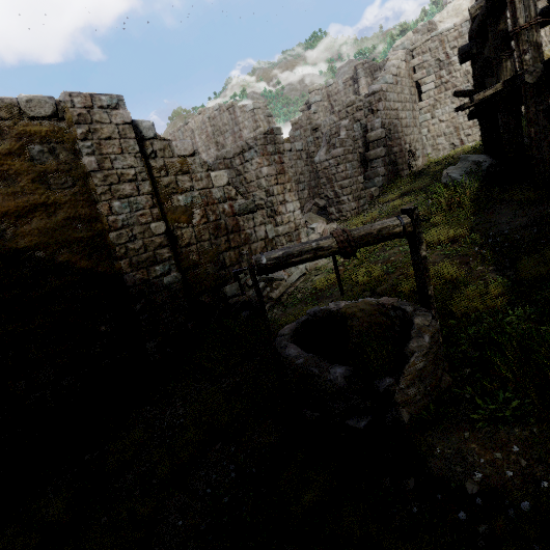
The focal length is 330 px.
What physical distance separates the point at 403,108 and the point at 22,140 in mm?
19318

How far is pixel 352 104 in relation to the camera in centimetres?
1834

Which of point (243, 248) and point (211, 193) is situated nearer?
point (211, 193)

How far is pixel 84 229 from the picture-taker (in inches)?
279

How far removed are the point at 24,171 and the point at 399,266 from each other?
799 cm

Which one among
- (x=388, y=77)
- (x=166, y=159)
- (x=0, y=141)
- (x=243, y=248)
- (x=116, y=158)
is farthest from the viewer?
(x=388, y=77)

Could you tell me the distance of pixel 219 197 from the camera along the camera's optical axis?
9.72 m

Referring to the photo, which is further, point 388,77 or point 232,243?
point 388,77

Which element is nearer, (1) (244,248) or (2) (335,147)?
(1) (244,248)

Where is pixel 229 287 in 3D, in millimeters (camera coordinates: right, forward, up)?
(-1318, 9643, -365)

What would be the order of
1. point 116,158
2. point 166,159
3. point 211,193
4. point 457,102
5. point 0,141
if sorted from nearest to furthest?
1. point 0,141
2. point 116,158
3. point 166,159
4. point 211,193
5. point 457,102

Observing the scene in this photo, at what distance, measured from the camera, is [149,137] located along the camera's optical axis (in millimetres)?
8209

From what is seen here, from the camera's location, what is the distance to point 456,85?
19412 mm

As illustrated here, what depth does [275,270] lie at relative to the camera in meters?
3.99

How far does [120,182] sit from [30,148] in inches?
68.9

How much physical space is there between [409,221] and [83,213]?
659 centimetres

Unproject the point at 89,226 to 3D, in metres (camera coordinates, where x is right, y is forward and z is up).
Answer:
(-4.08, 7.16, 1.07)

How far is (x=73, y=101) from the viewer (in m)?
6.72

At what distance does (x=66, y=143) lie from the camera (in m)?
6.91

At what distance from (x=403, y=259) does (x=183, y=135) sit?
27761 millimetres

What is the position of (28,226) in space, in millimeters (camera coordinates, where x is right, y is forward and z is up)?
(-4877, 6384, 960)

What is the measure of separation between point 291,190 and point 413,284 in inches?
264

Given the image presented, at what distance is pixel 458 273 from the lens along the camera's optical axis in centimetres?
556
